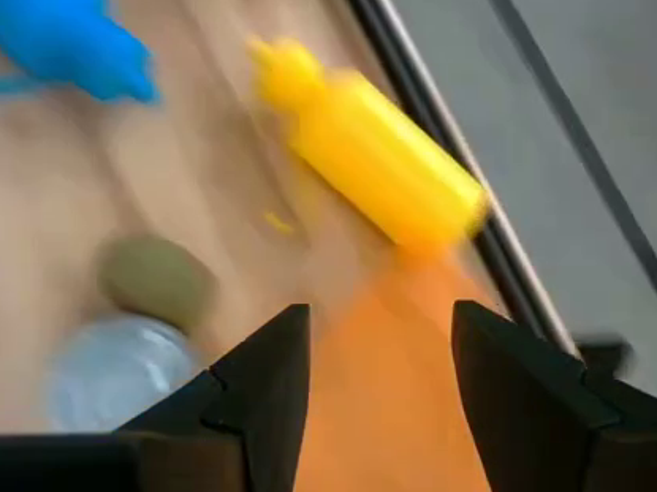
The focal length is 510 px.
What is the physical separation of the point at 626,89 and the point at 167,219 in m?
1.90

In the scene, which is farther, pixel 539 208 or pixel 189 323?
pixel 539 208

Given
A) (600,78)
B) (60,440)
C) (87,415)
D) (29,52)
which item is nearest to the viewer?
(60,440)

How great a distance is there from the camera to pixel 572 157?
5.307 feet

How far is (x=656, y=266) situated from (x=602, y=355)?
4.778 ft

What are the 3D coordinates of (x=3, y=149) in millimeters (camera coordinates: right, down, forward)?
(-213, -64, 343)

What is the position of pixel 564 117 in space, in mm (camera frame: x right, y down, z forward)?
(771, -419, 1655)

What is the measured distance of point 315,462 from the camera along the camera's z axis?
34.4cm

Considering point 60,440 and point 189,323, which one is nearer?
point 60,440

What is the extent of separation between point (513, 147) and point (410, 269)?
4.284 feet

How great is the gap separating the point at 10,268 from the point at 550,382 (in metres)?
0.34

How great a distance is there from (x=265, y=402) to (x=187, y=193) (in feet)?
1.05

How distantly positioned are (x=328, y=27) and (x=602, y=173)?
1.49m

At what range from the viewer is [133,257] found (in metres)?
0.31

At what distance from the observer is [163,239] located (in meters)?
0.33

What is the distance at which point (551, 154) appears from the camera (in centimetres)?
159.9

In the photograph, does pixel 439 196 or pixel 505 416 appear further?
pixel 439 196

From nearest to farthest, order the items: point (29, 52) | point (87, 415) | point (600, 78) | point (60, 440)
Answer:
point (60, 440) < point (87, 415) < point (29, 52) < point (600, 78)

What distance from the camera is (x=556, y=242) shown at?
59.52 inches

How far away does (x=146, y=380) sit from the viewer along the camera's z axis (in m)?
0.30

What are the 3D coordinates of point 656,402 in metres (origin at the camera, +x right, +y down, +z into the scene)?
(0.042, 0.020, 0.065)

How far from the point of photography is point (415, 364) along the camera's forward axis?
0.38 meters

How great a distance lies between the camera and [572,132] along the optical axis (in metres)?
1.65
